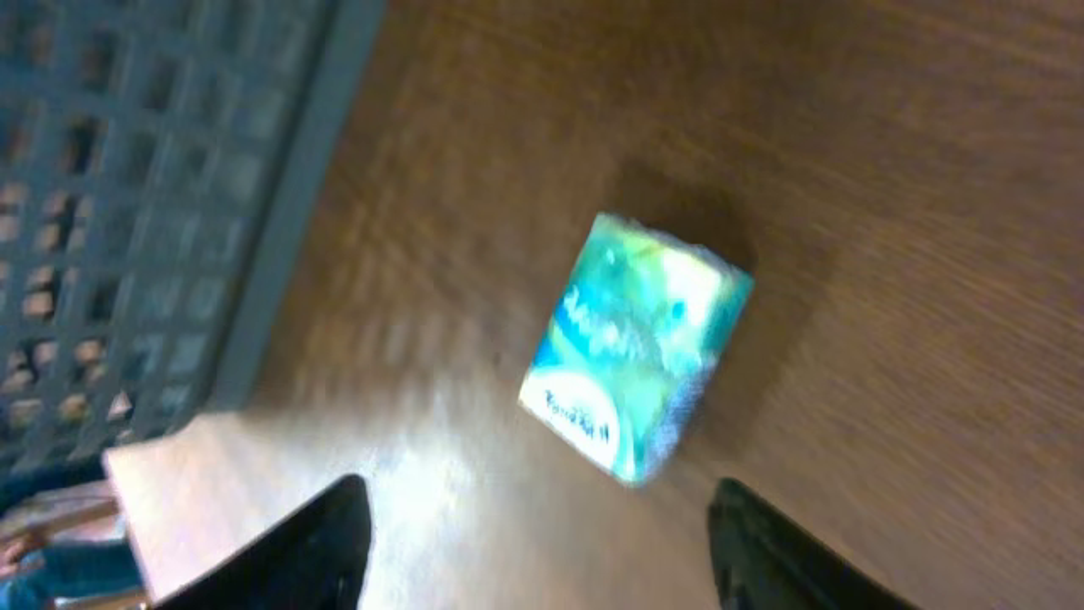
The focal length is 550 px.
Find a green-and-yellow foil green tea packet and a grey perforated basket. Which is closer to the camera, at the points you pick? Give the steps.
Green-and-yellow foil green tea packet: at (652, 302), depth ≈ 17.8 cm
Grey perforated basket: at (175, 99), depth ≈ 25.8 cm
Comparison: 17.8 < 25.8
Answer: green-and-yellow foil green tea packet
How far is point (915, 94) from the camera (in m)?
0.164
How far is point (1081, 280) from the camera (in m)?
0.139
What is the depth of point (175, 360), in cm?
31.9
